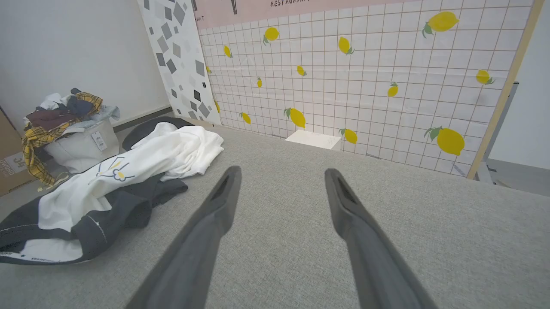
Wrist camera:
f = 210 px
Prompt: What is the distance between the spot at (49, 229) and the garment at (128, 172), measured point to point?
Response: 13.4 centimetres

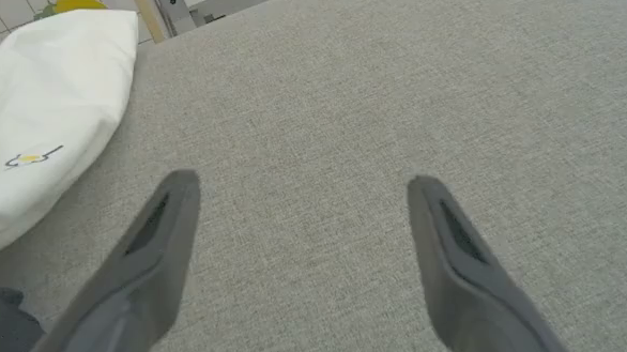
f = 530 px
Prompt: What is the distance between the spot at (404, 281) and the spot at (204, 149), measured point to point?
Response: 12.8 centimetres

